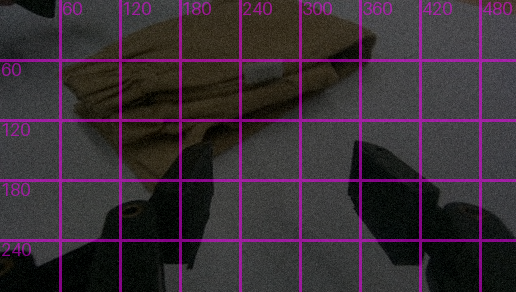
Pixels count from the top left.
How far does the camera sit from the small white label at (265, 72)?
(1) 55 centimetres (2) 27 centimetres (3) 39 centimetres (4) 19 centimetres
(4) 19 centimetres

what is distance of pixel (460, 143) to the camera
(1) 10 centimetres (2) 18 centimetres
(2) 18 centimetres

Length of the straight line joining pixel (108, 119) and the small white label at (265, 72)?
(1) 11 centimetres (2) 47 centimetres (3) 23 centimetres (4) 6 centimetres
(1) 11 centimetres

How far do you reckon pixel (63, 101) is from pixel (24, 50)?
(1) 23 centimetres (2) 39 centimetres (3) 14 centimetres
(3) 14 centimetres

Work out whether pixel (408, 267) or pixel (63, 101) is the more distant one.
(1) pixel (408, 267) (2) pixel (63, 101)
(2) pixel (63, 101)

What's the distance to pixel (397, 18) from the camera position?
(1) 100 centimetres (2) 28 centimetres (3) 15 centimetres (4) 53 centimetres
(2) 28 centimetres

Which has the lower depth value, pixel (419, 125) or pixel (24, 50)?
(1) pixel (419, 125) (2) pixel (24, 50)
(1) pixel (419, 125)

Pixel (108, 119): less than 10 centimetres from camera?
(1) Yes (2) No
(2) No

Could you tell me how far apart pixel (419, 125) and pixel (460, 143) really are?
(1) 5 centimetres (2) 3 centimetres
(2) 3 centimetres

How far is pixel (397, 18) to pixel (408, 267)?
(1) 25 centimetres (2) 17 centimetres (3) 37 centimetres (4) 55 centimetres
(1) 25 centimetres

